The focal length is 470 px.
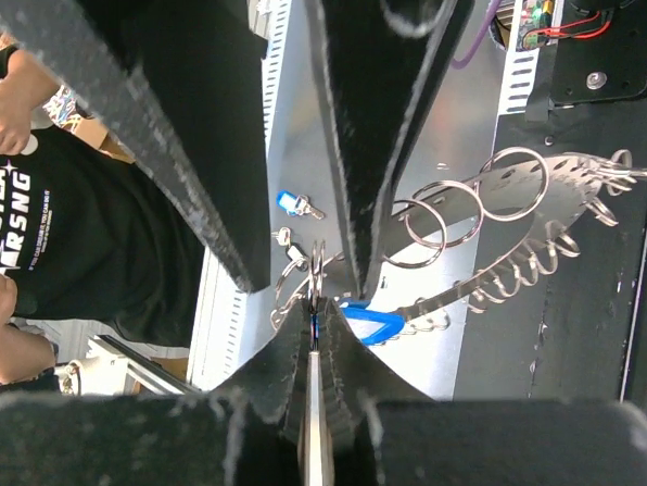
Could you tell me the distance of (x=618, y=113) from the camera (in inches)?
14.36

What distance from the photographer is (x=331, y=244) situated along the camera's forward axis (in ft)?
1.84

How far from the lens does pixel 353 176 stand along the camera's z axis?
0.08 meters

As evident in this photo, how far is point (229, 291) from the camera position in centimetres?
70.0

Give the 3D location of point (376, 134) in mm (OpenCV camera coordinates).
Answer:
(9, -18, 77)

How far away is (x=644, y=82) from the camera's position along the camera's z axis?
35.2 cm

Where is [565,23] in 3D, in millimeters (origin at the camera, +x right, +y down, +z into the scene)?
(205, -186, 398)

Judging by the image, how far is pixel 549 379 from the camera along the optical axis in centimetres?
37.7

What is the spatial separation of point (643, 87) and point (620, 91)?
0.01 m

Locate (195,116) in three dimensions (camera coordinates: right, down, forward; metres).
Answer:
(-0.025, -0.024, 0.090)

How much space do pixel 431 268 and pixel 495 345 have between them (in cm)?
9.5

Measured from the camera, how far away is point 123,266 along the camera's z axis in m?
0.92

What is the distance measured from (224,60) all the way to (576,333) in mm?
363

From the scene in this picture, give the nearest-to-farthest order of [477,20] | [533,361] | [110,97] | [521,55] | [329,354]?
[110,97]
[329,354]
[533,361]
[521,55]
[477,20]

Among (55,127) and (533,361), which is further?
(55,127)

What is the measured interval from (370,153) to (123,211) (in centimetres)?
92.7

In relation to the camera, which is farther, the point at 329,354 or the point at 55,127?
the point at 55,127

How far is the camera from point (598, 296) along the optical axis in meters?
0.36

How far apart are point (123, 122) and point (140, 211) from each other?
91.1 centimetres

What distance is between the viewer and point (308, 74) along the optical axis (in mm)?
624

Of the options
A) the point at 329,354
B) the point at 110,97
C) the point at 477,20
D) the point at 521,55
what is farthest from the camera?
the point at 477,20

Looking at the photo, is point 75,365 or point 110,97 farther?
point 75,365

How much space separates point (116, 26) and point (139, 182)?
957 mm
